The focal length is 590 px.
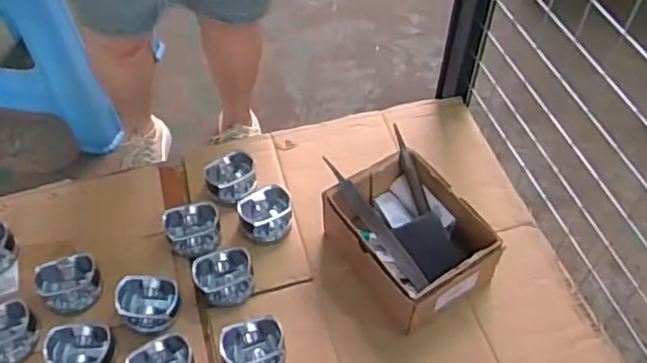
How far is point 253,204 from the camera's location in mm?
842

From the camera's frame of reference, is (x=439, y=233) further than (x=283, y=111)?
No

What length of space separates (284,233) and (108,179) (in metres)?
0.300

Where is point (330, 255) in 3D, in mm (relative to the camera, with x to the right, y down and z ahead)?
(10, 104, 829)

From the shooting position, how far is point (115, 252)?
2.779 feet

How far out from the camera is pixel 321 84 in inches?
52.66

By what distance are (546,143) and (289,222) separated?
14.64 inches

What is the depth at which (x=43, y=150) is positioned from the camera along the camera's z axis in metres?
1.237

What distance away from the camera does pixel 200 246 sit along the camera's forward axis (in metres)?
0.829

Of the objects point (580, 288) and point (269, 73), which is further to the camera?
point (269, 73)

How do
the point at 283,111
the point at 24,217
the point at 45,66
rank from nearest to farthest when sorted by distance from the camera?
the point at 24,217
the point at 45,66
the point at 283,111

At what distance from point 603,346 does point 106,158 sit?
3.063ft

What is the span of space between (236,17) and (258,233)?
0.319m

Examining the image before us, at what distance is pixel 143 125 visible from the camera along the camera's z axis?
3.578 ft

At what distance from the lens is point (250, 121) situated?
1.172 m

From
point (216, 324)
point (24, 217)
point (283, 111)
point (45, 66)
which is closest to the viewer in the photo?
point (216, 324)

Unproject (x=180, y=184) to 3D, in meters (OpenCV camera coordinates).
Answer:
(-0.222, 0.005, 0.920)

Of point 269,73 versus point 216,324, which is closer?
point 216,324

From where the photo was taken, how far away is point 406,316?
2.475 feet

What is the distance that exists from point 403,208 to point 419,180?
4.6 centimetres

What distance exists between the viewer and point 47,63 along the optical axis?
107.1 cm

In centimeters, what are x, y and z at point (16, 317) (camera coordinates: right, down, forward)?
(-38.8, 17.2, 75.2)

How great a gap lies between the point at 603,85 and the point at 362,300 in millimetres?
391
